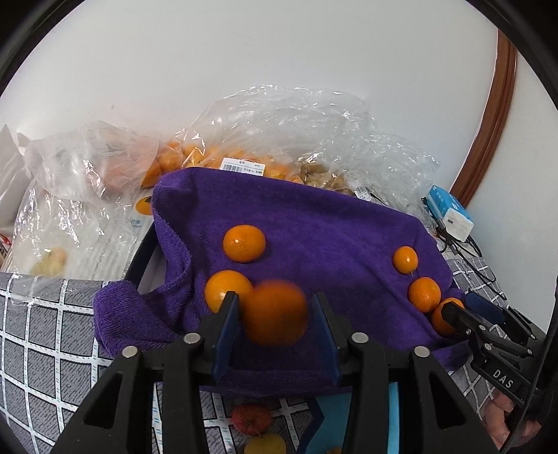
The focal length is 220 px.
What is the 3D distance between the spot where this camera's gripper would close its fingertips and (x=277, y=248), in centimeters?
8.2

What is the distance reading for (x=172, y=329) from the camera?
0.393ft

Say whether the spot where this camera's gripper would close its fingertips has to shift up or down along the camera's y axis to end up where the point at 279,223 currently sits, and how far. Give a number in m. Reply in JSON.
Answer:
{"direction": "up", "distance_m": 0.055}

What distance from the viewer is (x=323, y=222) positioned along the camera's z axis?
0.840 ft

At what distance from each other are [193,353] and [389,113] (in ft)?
1.55

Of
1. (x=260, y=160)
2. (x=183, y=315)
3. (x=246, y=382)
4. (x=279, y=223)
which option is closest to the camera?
(x=246, y=382)

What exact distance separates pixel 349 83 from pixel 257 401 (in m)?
0.44

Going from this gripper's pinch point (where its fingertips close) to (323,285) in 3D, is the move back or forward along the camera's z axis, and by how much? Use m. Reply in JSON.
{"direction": "forward", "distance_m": 0.057}

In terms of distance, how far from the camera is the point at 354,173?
0.970ft

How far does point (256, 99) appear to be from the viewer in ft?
0.80

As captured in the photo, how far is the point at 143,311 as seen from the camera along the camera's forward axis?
106 mm

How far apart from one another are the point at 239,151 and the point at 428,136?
1.448 ft

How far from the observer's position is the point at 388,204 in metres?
0.30

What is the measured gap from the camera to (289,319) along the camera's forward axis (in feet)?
0.37

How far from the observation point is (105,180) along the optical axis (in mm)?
162

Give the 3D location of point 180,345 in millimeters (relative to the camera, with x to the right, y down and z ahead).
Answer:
(-36, 38, 68)

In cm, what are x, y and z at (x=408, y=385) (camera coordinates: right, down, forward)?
(4.7, 5.1, 5.3)

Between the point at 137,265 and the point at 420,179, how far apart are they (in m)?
0.47

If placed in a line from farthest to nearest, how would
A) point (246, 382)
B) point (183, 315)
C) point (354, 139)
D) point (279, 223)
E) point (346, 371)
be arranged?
point (354, 139) > point (279, 223) > point (183, 315) > point (246, 382) > point (346, 371)

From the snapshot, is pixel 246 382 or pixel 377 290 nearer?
pixel 246 382

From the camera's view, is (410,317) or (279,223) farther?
(279,223)

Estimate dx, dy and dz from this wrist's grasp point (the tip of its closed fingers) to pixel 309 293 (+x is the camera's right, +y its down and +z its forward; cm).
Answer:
(2.9, 0.9, 4.6)

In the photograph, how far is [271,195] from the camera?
241 millimetres

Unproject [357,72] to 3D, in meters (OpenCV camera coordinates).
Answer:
(0.145, -0.298, 0.270)

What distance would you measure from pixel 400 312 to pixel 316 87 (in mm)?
352

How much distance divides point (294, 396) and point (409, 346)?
11.9 centimetres

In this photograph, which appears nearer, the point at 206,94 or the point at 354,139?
the point at 206,94
